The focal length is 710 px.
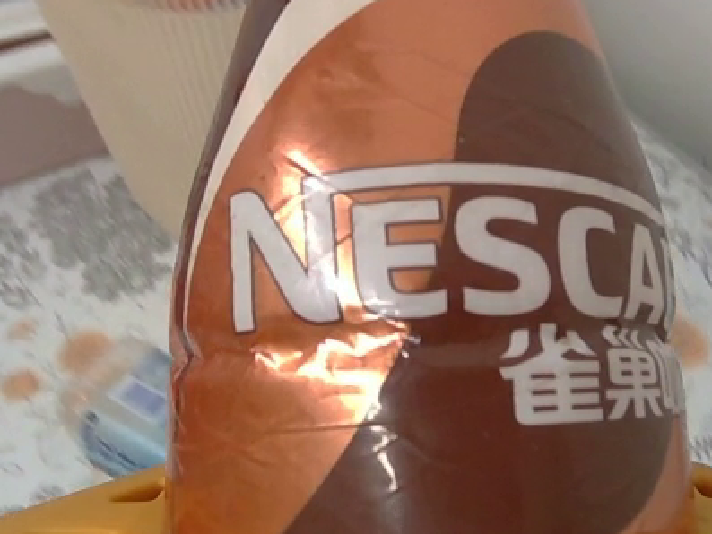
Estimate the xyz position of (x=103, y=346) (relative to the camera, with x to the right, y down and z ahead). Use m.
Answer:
(-0.154, 0.048, 0.453)

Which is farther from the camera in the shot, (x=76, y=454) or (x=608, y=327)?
(x=76, y=454)

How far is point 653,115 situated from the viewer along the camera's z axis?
63.0 cm

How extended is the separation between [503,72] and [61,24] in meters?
0.41

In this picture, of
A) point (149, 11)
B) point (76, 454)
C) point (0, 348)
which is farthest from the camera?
point (0, 348)

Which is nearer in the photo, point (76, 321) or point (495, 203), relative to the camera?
point (495, 203)

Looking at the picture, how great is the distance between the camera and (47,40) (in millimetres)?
574

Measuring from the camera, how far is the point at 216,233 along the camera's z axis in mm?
67

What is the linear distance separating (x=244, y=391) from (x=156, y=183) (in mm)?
442

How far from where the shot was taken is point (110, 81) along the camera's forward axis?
1.365 ft

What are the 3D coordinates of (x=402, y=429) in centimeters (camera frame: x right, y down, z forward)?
(0.4, 1.3, 5.6)

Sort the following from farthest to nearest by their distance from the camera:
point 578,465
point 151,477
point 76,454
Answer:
point 76,454, point 151,477, point 578,465

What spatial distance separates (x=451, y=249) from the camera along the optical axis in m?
0.06

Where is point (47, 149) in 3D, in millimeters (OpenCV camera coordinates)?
(-236, -91, 564)

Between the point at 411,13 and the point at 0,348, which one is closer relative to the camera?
the point at 411,13

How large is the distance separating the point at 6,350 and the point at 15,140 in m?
0.18

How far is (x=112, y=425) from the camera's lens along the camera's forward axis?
35.2 centimetres

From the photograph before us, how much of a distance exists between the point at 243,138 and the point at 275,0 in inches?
0.63

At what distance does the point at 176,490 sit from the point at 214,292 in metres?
0.02

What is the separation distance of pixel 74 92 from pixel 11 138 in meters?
0.06

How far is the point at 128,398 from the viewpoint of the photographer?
359mm

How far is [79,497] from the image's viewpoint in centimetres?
8.4

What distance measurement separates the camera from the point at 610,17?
64.2cm
